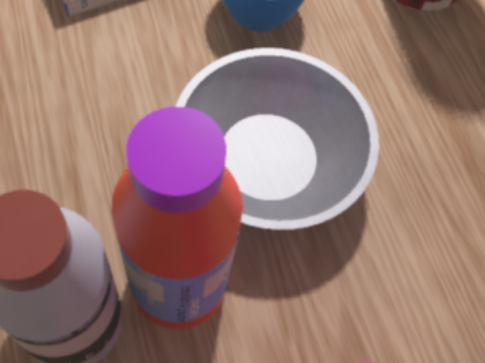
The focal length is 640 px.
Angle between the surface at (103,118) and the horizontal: 0 degrees
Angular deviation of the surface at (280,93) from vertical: 48 degrees
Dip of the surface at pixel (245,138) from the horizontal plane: 0 degrees
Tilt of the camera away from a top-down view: 26 degrees
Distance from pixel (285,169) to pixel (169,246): 5 inches
